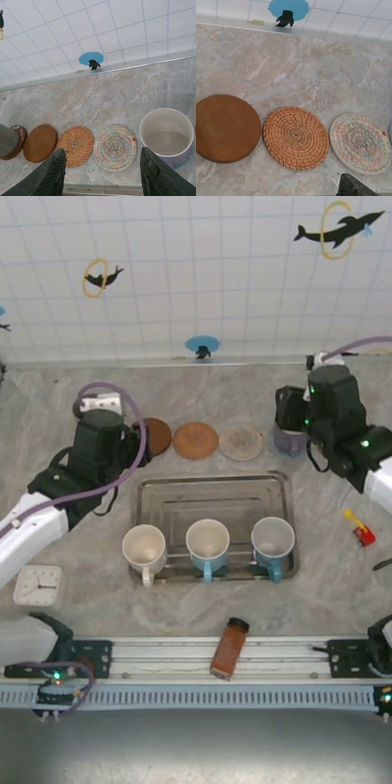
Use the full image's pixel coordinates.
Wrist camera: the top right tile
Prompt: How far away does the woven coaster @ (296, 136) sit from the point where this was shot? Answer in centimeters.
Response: 36.7

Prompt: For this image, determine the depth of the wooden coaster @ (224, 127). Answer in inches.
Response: 13.0

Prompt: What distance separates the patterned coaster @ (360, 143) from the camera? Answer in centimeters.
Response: 39.7

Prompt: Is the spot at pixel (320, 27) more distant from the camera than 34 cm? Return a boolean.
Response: True

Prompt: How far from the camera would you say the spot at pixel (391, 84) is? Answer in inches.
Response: 20.4

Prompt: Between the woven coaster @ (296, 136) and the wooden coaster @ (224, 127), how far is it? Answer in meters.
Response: 0.111

